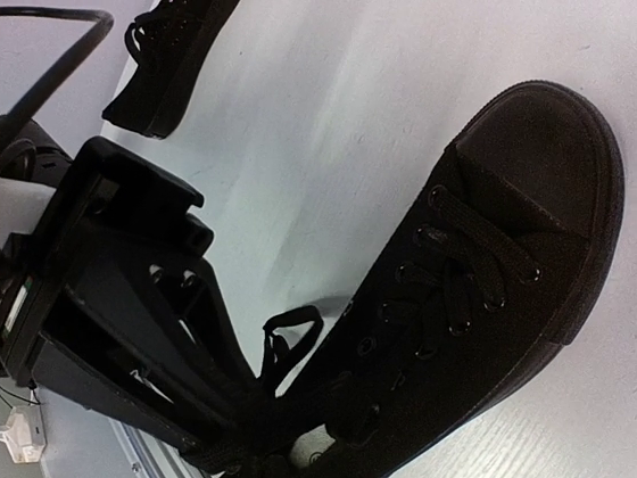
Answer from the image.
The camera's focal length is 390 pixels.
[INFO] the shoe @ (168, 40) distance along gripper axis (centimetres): 34.2
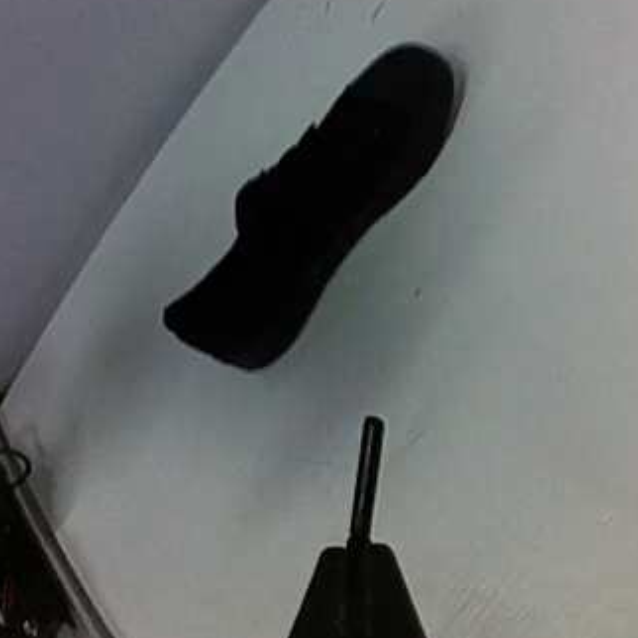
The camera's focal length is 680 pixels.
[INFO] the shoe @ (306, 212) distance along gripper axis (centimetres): 31.4
